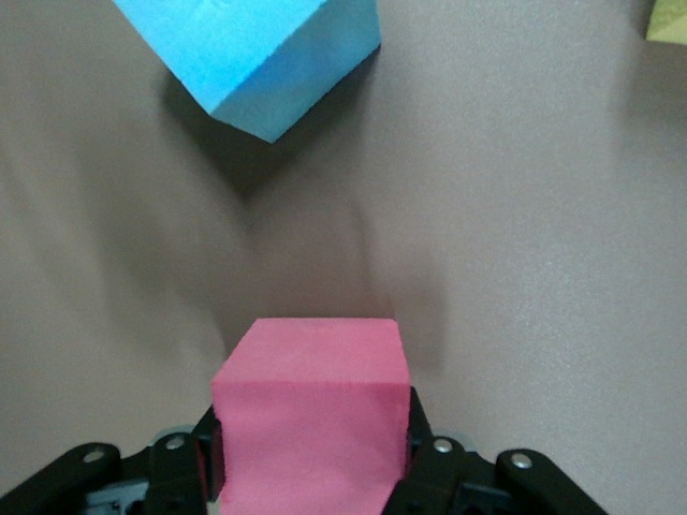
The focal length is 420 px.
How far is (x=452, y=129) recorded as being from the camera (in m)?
0.160

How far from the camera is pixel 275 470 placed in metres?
0.124

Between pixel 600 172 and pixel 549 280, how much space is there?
0.146ft

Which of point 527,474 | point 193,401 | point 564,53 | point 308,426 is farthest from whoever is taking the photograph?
point 193,401

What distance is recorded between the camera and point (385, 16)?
158mm

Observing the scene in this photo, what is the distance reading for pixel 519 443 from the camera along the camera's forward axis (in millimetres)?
175

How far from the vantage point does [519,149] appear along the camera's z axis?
0.158 metres

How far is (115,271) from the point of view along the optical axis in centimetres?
19.4

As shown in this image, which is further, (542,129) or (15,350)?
(15,350)

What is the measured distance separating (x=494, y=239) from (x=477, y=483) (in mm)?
91

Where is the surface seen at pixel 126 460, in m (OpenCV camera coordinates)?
(-0.060, 0.055, 0.113)

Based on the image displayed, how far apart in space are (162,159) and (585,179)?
6.81 inches

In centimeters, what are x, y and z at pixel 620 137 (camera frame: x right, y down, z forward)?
(10.1, -4.6, 15.1)

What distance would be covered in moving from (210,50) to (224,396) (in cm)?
9.7

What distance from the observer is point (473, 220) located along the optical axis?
16.4 cm

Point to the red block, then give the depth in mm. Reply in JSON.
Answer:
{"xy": [311, 414], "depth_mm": 120}

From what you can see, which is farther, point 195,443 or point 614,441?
point 614,441

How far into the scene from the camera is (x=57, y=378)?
0.683 ft
